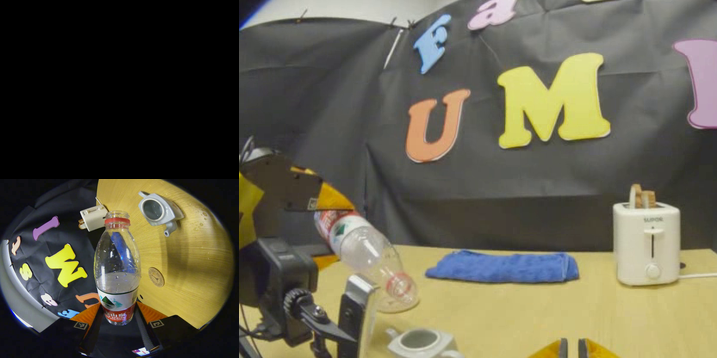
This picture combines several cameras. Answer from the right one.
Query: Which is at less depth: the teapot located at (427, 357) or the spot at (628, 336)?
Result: The teapot located at (427, 357).
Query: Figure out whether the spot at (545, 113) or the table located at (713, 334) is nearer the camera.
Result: The table located at (713, 334).
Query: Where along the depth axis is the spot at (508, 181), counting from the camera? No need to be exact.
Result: Approx. 84 cm.
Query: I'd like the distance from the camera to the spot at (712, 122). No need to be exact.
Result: Approx. 46 cm.
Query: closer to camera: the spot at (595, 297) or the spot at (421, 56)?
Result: The spot at (595, 297).
